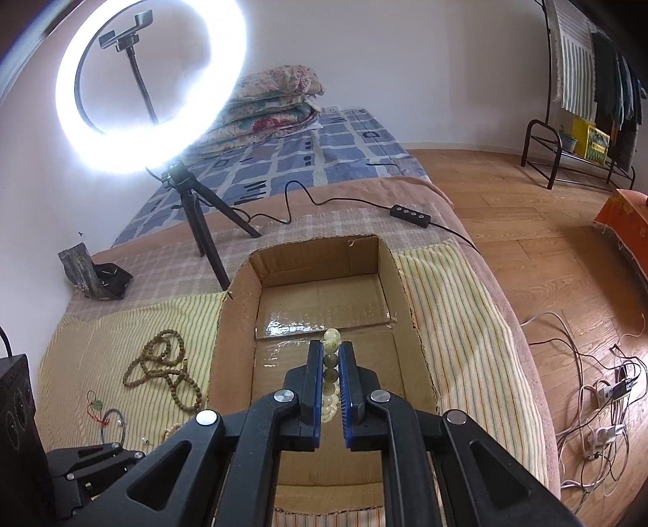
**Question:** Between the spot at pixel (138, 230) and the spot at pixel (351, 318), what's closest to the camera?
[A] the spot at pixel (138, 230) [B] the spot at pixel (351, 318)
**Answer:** B

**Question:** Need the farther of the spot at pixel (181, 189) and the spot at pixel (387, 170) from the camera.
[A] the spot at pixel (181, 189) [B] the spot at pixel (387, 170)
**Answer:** B

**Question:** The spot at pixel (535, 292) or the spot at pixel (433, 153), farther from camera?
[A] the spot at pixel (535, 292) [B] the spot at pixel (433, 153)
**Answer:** B

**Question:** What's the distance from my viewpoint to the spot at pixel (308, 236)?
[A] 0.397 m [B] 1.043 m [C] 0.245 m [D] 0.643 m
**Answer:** A

